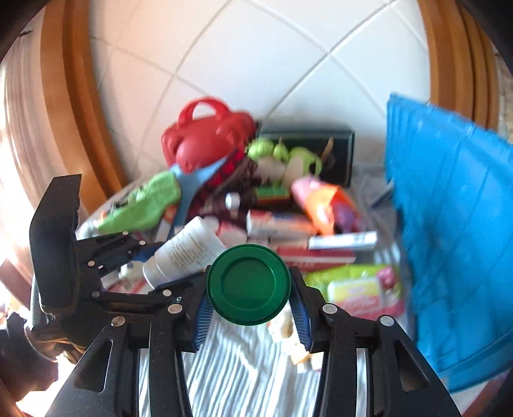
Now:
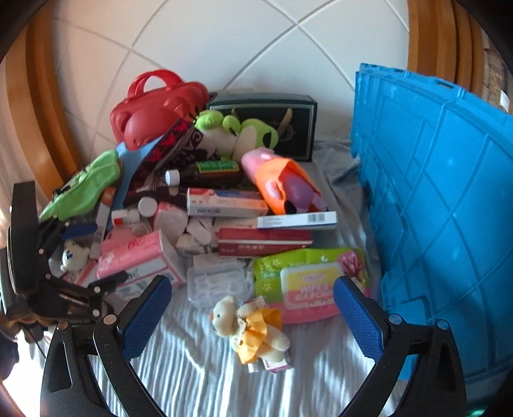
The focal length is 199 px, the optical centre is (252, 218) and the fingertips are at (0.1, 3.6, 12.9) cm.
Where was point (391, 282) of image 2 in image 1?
[419, 290]
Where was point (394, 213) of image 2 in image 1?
[422, 234]
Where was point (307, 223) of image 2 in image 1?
[351, 243]
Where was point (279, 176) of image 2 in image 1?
[329, 204]
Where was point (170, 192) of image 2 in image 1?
[231, 213]
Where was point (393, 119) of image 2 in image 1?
[421, 150]
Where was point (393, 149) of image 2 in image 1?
[421, 178]
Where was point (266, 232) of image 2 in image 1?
[316, 251]
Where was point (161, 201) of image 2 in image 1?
[222, 221]
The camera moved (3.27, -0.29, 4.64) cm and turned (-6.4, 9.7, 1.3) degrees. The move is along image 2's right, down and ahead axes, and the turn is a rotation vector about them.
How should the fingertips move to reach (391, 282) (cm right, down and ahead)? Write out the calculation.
In image 1: (419, 290)
Lens distortion: too large to triangulate
Estimated depth ≈ 19.7 cm
Right of the camera ≈ 17.6 cm
Down from the camera ≈ 8.0 cm
Offset = (right, down, depth) - fingertips = (17.6, 8.0, 19.7) - (0.1, 3.6, 12.9) = (17.5, 4.4, 6.8) cm
Between the fingers? no
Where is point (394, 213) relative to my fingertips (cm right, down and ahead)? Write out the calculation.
In image 1: (422, 234)
Lens distortion: too large to triangulate
Estimated depth ≈ 19.5 cm
Right of the camera ≈ 17.2 cm
Down from the camera ≈ -0.7 cm
Offset = (right, down, depth) - fingertips = (17.2, -0.7, 19.5) - (0.1, 3.6, 12.9) = (17.1, -4.3, 6.6) cm
Between the fingers? no
